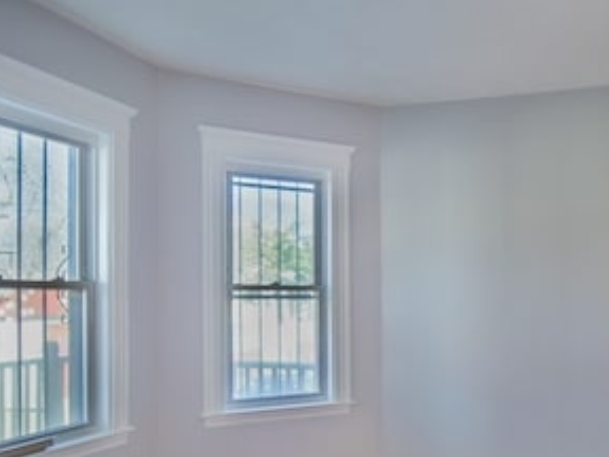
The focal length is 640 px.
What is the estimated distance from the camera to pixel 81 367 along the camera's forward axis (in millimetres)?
3413

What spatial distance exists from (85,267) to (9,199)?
0.50m

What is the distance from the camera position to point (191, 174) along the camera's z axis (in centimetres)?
388

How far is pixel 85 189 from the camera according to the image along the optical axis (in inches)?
138

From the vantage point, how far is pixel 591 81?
3.69m

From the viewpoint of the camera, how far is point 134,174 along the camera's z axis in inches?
144

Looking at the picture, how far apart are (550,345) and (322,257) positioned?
155 centimetres

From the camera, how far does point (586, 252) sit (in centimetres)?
372

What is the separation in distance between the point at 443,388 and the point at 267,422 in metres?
1.12

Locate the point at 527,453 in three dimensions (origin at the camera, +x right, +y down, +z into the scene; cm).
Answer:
(139, 141, 373)

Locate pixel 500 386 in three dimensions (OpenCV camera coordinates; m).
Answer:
(1.24, 1.00, 3.86)

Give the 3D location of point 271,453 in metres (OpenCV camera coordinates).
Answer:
(-0.19, 1.36, 3.86)

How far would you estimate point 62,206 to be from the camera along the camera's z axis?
3408 mm

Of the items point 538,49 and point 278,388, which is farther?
point 278,388

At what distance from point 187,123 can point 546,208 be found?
2.18 metres

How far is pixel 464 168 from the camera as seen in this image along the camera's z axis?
4.12m

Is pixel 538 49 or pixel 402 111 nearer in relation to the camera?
pixel 538 49

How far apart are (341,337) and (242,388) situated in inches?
26.8

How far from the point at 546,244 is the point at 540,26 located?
139 centimetres

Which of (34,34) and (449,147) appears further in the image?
(449,147)

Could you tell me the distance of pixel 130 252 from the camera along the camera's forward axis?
3.57m
